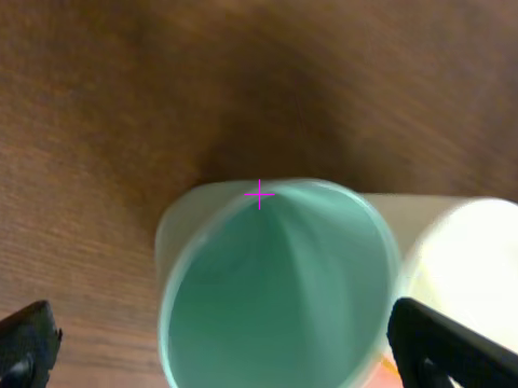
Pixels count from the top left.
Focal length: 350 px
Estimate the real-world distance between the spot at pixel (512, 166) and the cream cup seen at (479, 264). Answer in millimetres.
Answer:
137
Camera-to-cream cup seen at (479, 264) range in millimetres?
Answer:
160
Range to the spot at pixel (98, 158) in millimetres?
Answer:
153
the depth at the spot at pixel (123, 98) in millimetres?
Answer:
154
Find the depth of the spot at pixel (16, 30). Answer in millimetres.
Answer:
134
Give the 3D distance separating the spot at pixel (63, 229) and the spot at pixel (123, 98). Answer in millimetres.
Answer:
65
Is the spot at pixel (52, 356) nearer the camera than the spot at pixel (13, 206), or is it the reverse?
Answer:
spot at pixel (52, 356)
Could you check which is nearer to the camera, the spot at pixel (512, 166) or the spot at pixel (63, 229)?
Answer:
spot at pixel (63, 229)
